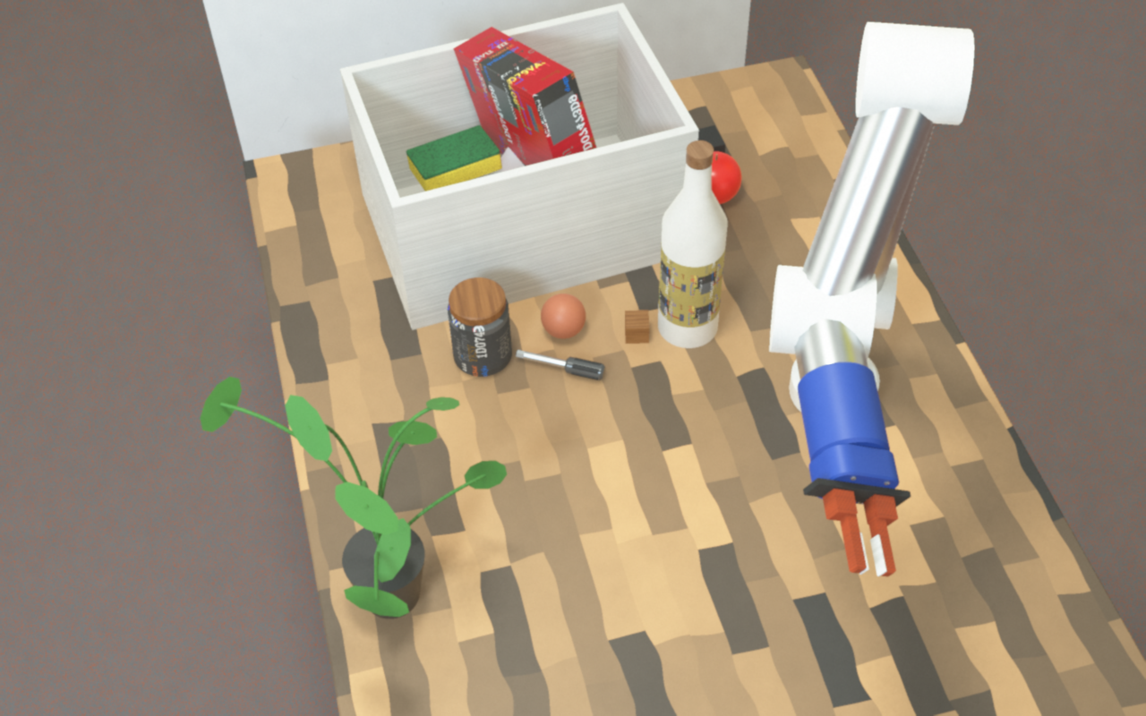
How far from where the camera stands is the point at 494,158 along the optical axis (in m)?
1.849

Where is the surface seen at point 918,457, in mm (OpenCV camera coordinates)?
(406, 117, 1711)

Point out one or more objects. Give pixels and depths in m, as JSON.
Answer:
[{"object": "ball", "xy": [563, 316], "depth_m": 1.791}, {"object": "box", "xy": [524, 98], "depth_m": 1.739}]

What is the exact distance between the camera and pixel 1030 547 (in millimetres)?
1632

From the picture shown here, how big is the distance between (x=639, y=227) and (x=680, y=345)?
0.527 ft

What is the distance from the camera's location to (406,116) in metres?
1.910

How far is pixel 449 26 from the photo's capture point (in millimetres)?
2275

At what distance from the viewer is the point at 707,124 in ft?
6.817

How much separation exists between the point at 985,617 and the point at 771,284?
20.59 inches

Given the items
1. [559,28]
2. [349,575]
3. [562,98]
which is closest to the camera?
[349,575]

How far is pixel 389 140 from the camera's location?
76.02 inches

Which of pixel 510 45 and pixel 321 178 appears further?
pixel 321 178

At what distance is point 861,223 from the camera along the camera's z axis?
126.1 cm

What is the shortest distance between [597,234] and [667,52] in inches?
27.96

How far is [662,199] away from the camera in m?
1.821

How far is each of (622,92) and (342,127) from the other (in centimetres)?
59.5

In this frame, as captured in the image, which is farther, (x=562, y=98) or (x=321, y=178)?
(x=321, y=178)

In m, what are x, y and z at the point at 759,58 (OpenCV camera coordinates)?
(0.404, -0.648, 3.149)
